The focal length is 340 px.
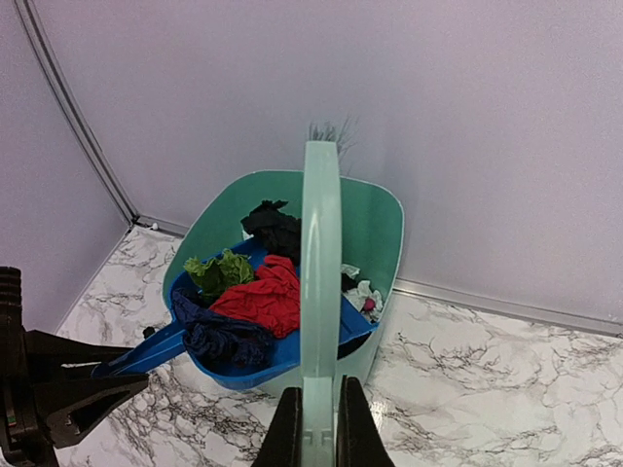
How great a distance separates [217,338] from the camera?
190 millimetres

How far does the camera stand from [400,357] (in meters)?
0.472

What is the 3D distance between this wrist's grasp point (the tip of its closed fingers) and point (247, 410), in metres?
0.419

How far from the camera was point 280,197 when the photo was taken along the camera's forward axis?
0.407 meters

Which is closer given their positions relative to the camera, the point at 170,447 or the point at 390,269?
the point at 390,269

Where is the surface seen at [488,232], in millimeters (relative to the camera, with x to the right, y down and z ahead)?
(258, 2, 421)

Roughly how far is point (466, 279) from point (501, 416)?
0.229 m

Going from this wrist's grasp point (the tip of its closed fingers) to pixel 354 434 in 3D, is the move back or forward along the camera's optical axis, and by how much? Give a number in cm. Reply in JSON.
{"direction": "back", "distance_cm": 3.0}

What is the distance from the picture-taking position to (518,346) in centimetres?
44.1

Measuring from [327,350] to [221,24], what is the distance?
40.3 cm

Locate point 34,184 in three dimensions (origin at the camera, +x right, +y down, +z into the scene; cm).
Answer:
(-55.6, -9.6, 53.6)

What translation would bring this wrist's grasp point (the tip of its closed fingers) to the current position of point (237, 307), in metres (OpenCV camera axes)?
(-0.045, -0.001, 0.122)

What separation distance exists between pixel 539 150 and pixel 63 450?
2.765 ft

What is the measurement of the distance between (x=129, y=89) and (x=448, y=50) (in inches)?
19.30

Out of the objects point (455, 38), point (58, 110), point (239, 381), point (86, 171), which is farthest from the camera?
point (86, 171)

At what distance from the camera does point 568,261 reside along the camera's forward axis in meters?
0.389

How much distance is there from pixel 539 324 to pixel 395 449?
319 mm

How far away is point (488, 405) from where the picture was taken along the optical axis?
1.287 feet

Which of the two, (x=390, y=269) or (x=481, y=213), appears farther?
(x=481, y=213)

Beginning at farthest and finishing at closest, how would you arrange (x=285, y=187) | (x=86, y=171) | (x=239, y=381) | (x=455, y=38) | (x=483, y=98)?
1. (x=86, y=171)
2. (x=285, y=187)
3. (x=483, y=98)
4. (x=455, y=38)
5. (x=239, y=381)

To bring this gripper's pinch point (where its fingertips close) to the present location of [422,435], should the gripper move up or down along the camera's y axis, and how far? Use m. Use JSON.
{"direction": "down", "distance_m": 0.231}

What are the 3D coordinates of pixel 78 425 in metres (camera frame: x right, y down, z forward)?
(-0.149, 0.129, 0.162)

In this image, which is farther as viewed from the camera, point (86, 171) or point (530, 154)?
point (86, 171)

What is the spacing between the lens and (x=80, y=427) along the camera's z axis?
0.162m

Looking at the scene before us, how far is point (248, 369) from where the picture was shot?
0.188 meters

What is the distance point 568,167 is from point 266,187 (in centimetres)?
36.8

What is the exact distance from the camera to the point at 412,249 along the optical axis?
50.6cm
